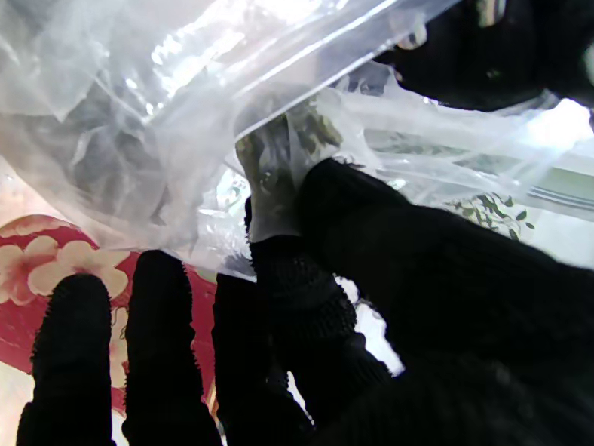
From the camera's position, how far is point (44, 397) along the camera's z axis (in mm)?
99

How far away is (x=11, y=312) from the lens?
0.22m

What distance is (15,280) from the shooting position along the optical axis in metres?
0.23

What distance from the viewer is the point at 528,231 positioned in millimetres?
732

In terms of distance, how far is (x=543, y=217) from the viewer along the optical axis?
757 millimetres

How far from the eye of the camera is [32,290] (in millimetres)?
223

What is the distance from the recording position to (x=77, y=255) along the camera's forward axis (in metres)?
0.24

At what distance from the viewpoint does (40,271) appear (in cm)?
22.7

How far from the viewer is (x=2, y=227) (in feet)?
0.81

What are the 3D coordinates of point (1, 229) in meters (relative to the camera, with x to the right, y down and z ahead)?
(-0.191, 0.004, 0.246)
